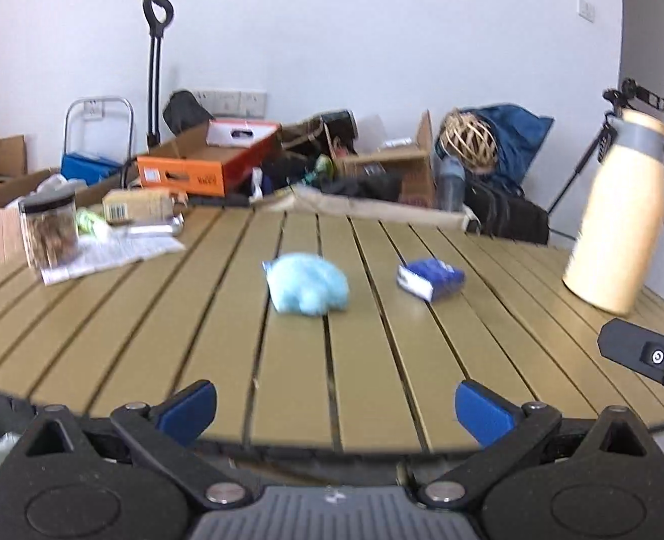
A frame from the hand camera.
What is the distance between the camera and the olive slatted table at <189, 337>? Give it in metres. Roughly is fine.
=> 0.31 m
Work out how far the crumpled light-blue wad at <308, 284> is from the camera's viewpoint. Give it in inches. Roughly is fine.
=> 15 in
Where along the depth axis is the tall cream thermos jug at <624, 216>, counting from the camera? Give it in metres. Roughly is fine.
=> 0.42 m
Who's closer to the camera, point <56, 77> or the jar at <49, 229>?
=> the jar at <49, 229>
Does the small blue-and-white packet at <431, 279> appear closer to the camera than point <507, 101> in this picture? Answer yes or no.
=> yes
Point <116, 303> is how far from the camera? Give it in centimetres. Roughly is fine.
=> 35 cm
